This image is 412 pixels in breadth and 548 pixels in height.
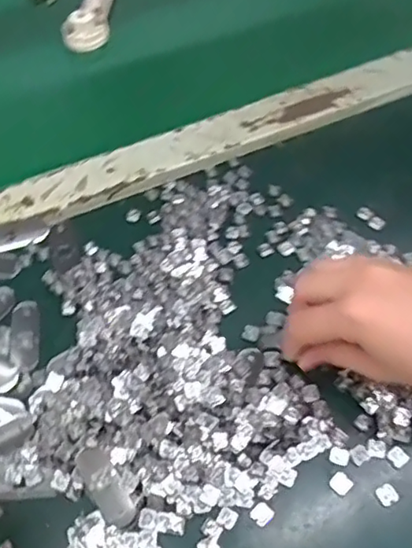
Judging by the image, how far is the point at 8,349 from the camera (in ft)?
1.326

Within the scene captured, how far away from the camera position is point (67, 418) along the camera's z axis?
377 millimetres

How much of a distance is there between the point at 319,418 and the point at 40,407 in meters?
0.173

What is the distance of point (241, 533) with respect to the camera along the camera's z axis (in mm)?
344

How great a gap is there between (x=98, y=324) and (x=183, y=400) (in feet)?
0.263

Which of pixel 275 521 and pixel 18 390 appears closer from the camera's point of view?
pixel 275 521

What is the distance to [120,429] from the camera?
1.219ft

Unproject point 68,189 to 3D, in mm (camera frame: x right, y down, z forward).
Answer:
(-107, -66, 467)

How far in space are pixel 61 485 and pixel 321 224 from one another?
0.248 metres

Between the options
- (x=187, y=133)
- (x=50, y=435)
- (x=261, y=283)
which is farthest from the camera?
(x=187, y=133)

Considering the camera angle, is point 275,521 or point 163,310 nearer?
point 275,521

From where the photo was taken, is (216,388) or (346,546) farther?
(216,388)

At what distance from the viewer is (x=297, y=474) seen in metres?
0.357

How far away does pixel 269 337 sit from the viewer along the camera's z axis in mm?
398

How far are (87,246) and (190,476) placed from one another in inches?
7.07

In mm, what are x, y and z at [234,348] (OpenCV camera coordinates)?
(19, 49, 401)

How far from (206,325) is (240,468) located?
0.095 meters

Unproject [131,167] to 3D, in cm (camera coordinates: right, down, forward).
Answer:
(-5.9, -8.5, 47.6)

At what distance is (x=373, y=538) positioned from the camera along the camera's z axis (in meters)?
0.338

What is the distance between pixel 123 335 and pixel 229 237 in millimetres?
106

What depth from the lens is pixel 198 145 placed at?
486 millimetres

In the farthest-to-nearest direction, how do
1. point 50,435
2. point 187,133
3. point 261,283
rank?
point 187,133
point 261,283
point 50,435

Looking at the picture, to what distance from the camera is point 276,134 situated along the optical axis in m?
0.493
